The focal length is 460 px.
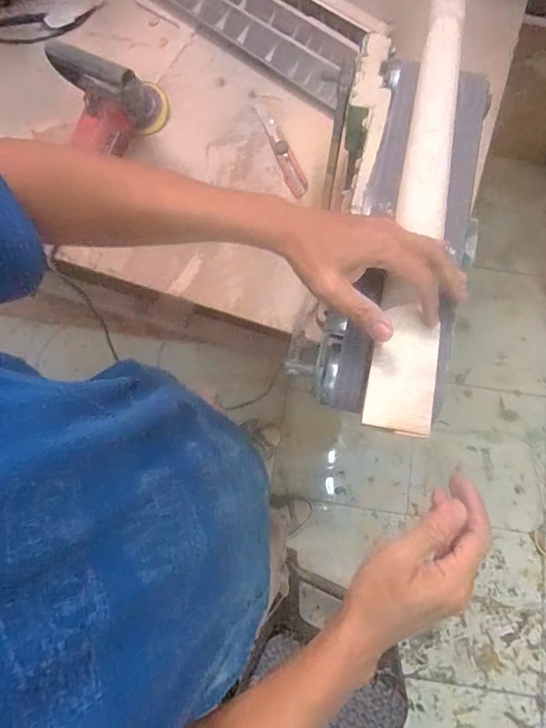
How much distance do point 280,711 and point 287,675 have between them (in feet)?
0.07

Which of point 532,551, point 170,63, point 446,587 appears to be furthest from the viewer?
point 532,551

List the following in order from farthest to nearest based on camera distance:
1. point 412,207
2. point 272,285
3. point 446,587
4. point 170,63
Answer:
point 170,63, point 272,285, point 412,207, point 446,587

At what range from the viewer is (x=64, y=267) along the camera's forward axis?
2.487ft

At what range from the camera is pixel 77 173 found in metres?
0.35

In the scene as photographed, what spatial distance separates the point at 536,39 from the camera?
866 millimetres

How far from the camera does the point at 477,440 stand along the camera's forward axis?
4.357ft

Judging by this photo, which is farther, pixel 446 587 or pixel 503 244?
pixel 503 244

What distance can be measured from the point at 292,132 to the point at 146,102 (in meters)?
0.24

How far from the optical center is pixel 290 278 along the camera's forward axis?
2.396 ft

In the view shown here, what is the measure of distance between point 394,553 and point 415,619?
4.8 cm

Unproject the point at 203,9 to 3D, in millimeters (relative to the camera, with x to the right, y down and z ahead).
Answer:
(-121, -634, 787)

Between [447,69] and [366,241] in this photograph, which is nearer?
[366,241]

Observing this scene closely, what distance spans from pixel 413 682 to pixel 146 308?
3.932 feet

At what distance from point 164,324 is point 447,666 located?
3.849 feet

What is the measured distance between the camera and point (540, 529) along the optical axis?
124.7 centimetres

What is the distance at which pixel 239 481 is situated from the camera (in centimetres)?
48.3

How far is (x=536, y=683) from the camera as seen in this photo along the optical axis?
1180mm

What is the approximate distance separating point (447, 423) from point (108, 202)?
3.949 ft

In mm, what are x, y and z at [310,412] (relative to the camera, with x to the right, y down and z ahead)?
(119, 138, 1362)

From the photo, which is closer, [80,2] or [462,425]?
[80,2]

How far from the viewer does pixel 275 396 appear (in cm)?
137.2

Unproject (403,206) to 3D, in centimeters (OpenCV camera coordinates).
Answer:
(13.3, -16.1, 44.0)
